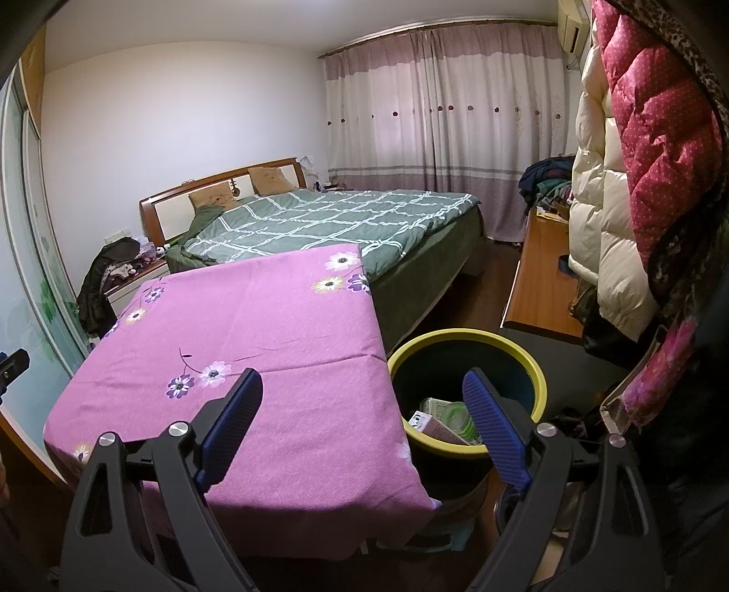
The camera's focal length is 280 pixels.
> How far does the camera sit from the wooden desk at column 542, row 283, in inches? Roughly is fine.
31in
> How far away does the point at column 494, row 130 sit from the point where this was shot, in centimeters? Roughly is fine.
226cm
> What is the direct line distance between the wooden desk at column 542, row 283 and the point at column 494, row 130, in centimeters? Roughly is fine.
234cm
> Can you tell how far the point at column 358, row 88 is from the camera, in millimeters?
2795mm
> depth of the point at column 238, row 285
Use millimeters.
574mm
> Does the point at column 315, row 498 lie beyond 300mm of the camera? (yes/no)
no
